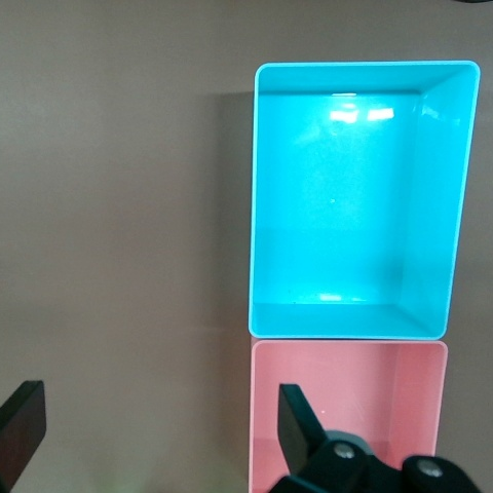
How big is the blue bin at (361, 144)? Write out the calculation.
Actual span: about 32.1 cm
Edges: (360, 336), (367, 62)
Span in the image = sqrt((367 - 360)^2 + (336 - 62)^2) = 274 px
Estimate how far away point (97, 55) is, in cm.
53.2
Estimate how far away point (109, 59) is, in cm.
53.3
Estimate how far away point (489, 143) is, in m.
0.530
